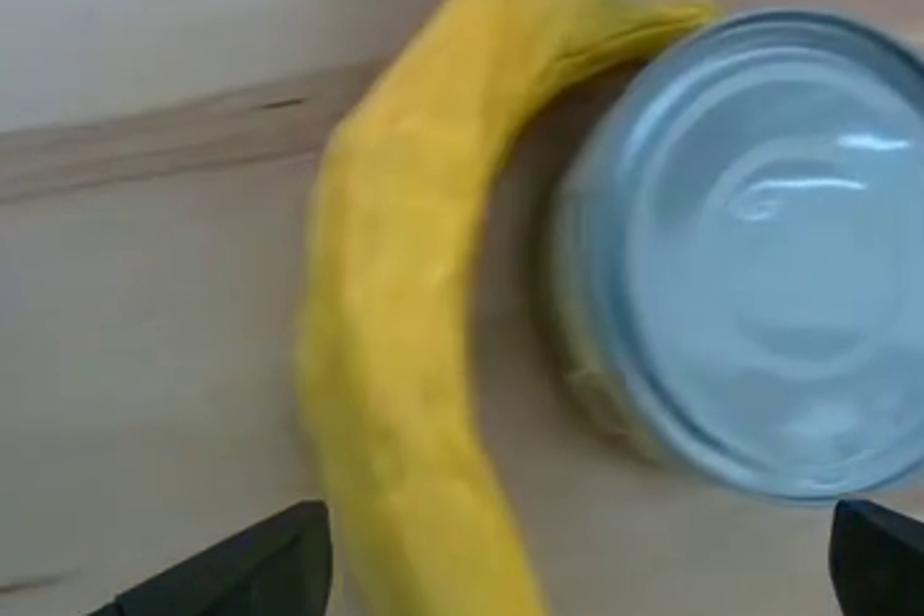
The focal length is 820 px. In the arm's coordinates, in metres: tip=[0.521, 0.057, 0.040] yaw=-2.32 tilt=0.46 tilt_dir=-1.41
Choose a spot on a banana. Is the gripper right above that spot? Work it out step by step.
Banana: pixel (417, 455)
Spot straight below the gripper: (491, 489)
Error right in the picture ≈ -0.020 m
Error up in the picture ≈ 0.009 m
Picture right, in the arm's axes = (cos(yaw), sin(yaw)) = (cos(-2.32), sin(-2.32)) = (-0.681, -0.732)
Picture up, in the arm's axes = (-sin(yaw), cos(yaw)) = (0.732, -0.681)
Move = error right × picture right + error up × picture up = -0.020 × (-0.681, -0.732) + 0.009 × (0.732, -0.681) = (0.020, 0.009) m
Target = tip + move = (0.521, 0.057) + (0.020, 0.009) = (0.541, 0.066) m
Length of the move = √(0.020² + 0.009²) = 0.022 m
Lined up (within 0.02 m)? 0.022 ≥ 0.02, so no
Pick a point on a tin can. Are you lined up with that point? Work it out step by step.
Tin can: pixel (783, 246)
Spot straight below the gripper: (491, 489)
Error right in the picture ≈ 0.045 m
Error up in the picture ≈ 0.044 m
Picture right, in the arm's axes = (cos(yaw), sin(yaw)) = (cos(-2.32), sin(-2.32)) = (-0.681, -0.732)
Picture up, in the arm's axes = (-sin(yaw), cos(yaw)) = (0.732, -0.681)
Move = error right × picture right + error up × picture up = 0.045 × (-0.681, -0.732) + 0.044 × (0.732, -0.681) = (0.002, -0.063) m
Target = tip + move = (0.521, 0.057) + (0.002, -0.063) = (0.523, -0.006) m
Length of the move = √(0.002² + (-0.063)²) = 0.063 m
Lined up (within 0.02 m)? 0.063 ≥ 0.02, so no
